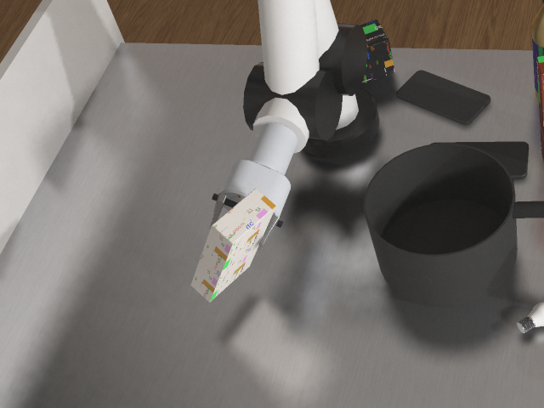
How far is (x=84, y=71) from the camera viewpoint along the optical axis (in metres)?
1.828

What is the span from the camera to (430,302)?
1369 mm

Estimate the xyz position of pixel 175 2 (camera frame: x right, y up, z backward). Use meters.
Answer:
(-0.344, 0.716, -3.624)

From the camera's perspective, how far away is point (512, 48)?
3.068 m

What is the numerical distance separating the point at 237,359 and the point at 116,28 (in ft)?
2.623

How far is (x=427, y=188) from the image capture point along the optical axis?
4.838ft

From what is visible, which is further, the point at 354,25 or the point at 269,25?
the point at 354,25

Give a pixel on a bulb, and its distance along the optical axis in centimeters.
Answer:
(532, 319), 130.1 centimeters

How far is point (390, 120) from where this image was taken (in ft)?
5.359

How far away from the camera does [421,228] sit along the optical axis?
1467 mm

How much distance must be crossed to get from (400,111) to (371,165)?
12.2 cm

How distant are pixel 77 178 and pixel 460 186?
0.647m

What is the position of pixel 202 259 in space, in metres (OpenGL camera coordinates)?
(-0.091, -0.073, -1.342)

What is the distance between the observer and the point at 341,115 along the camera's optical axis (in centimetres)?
157.8

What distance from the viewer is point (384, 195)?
4.719 ft

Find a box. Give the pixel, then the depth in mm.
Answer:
[232, 244], 1266 mm

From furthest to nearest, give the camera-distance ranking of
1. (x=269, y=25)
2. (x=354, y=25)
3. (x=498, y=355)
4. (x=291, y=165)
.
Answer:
(x=291, y=165) → (x=354, y=25) → (x=269, y=25) → (x=498, y=355)

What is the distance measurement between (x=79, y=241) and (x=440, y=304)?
59.0 cm

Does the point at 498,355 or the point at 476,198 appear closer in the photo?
the point at 498,355
